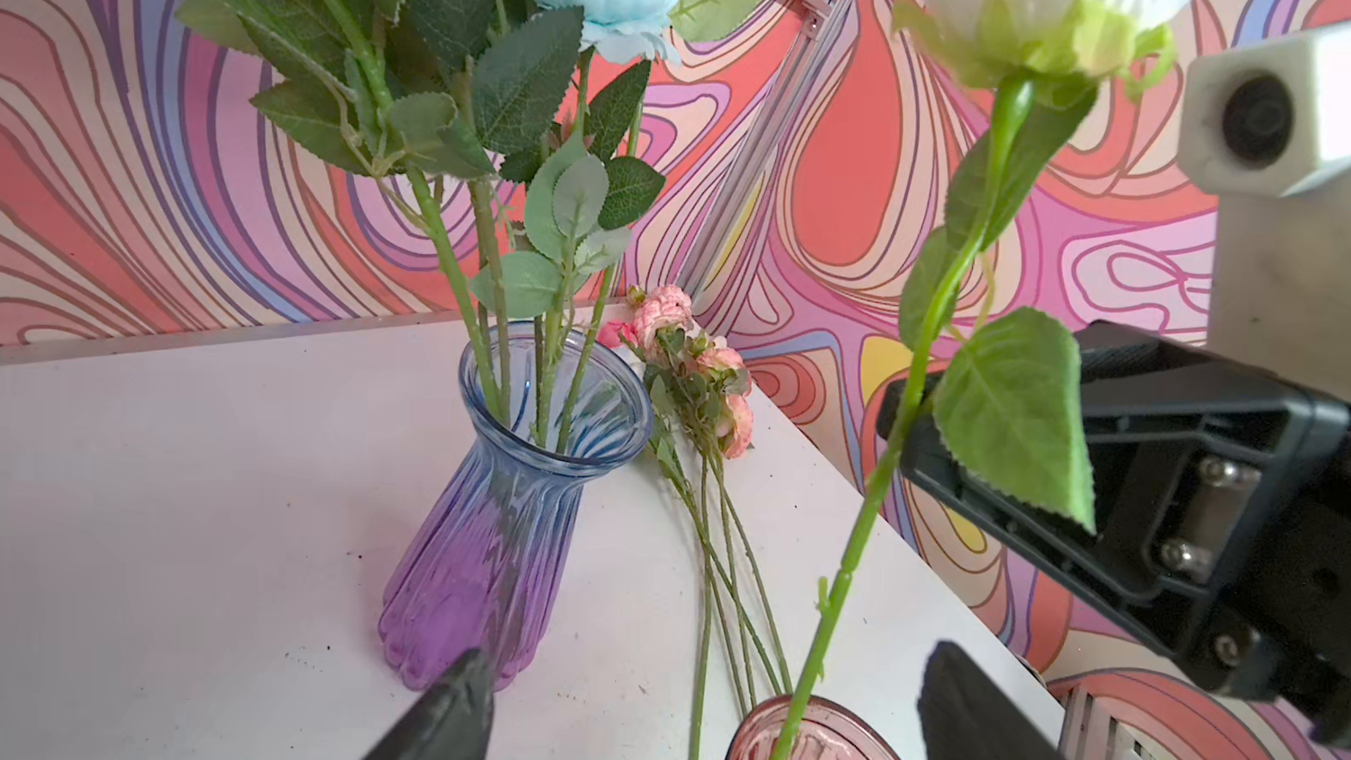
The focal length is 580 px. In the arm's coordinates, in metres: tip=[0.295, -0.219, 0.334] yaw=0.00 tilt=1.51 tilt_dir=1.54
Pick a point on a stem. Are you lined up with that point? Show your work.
Stem: pixel (1016, 89)
Going straight down, the gripper lands: below the image
Gap right in the image ~ 0.020 m
Gap up in the image ~ 0.062 m
Image right, in the arm's axes = (cos(yaw), sin(yaw)) = (cos(0.00), sin(0.00)) = (1.000, 0.000)
Image up, in the arm's axes = (-sin(yaw), cos(yaw)) = (0.000, 1.000)
Move = gap right * image right + gap up * image up = 0.020 * (1.000, 0.000) + 0.062 * (0.000, 1.000) = (0.020, 0.062) m
Goal = tip + move = (0.295, -0.219) + (0.020, 0.062) = (0.315, -0.157) m
Length of the move = sqrt(0.020**2 + 0.062**2) = 0.065 m
Lined up (within 0.02 m)? 0.065 >= 0.02, so no
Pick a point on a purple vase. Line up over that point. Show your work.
Purple vase: pixel (477, 576)
Going straight down, the gripper lands: below the image
Gap right in the image ~ -0.032 m
Gap up in the image ~ 0.162 m
Image right, in the arm's axes = (cos(yaw), sin(yaw)) = (cos(0.00), sin(0.00)) = (1.000, 0.000)
Image up, in the arm's axes = (-sin(yaw), cos(yaw)) = (0.000, 1.000)
Move = gap right * image right + gap up * image up = -0.032 * (1.000, 0.000) + 0.162 * (0.000, 1.000) = (-0.032, 0.162) m
Goal = tip + move = (0.295, -0.219) + (-0.032, 0.162) = (0.263, -0.057) m
Length of the move = sqrt((-0.032)**2 + 0.162**2) = 0.165 m
Lined up before moving (within 0.02 m)? 0.165 >= 0.02, so no
